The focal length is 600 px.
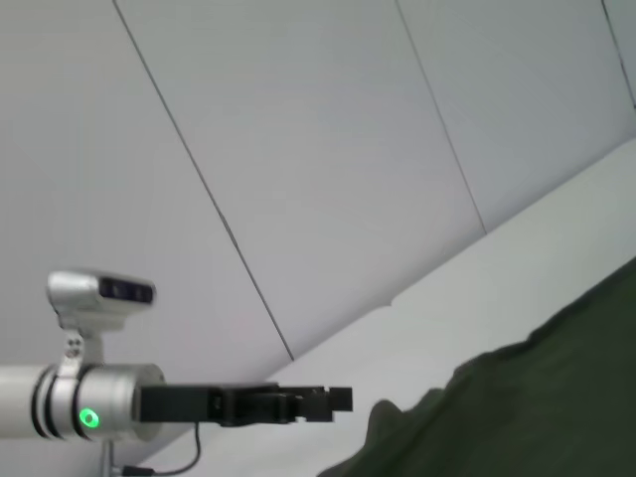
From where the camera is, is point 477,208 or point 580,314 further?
point 477,208

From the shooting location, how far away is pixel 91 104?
0.75m

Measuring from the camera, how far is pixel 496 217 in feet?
3.39

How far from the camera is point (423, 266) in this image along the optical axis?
0.98 meters

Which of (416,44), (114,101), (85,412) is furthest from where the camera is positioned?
(416,44)

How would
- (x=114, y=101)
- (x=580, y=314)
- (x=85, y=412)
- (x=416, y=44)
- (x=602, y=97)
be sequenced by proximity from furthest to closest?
(x=602, y=97) → (x=416, y=44) → (x=114, y=101) → (x=580, y=314) → (x=85, y=412)

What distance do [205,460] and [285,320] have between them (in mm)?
238

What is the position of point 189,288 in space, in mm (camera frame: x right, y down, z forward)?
(-181, 63, 814)

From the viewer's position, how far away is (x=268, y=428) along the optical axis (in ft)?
2.31

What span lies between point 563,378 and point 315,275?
443 millimetres

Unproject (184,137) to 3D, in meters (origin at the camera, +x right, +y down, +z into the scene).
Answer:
(-0.184, -0.137, 0.797)

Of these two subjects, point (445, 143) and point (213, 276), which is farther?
point (445, 143)

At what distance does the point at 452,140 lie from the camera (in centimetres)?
98.2

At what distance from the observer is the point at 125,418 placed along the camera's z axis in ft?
1.40

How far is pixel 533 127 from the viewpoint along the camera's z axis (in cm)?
105.0

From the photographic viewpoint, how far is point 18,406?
42.7 cm

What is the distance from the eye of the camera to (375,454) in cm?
53.6

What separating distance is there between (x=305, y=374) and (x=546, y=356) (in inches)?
13.16

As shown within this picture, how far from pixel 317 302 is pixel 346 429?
298 mm

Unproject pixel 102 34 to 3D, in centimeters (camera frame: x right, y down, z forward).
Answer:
(-27.0, -25.4, 74.5)

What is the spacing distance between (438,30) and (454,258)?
36.0 centimetres

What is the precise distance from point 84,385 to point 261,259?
435 millimetres

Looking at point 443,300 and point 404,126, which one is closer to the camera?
point 443,300
